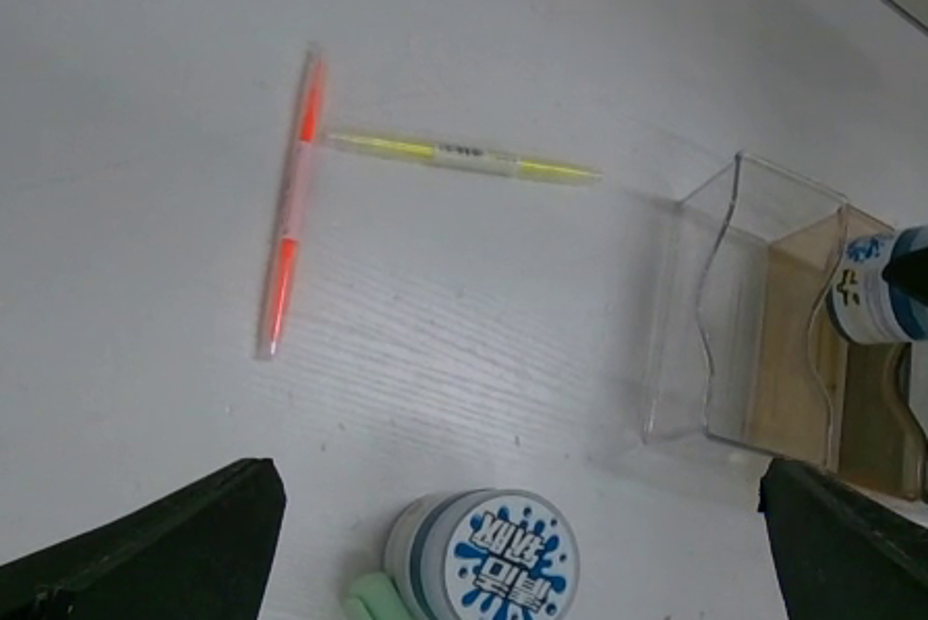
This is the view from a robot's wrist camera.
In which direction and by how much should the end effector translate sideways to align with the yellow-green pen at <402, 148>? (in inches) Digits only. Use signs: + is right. -2.7
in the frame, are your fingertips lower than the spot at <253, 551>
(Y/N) N
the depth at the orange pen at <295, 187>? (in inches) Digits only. 14.7
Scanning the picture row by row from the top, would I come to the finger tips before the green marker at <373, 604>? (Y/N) Y
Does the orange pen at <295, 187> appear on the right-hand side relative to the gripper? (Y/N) N
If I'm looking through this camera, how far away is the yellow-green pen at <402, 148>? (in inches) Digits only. 15.9
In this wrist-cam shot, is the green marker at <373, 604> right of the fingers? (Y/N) N
